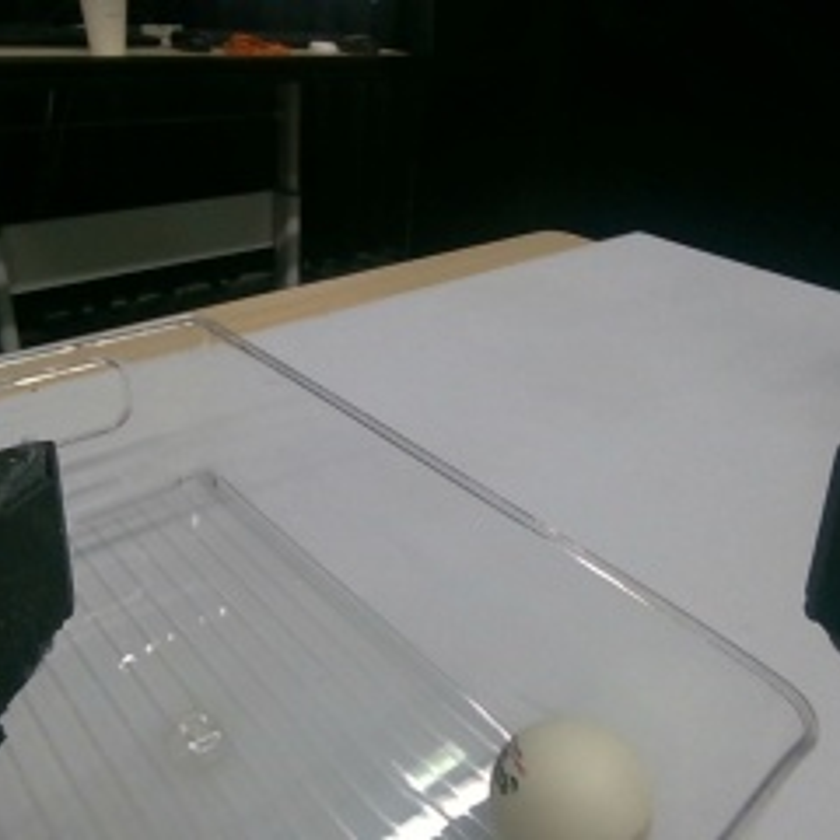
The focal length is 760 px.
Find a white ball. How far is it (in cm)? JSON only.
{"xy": [568, 782], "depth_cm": 18.2}
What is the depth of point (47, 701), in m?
0.241
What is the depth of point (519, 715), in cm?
24.8
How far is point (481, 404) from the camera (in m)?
0.436
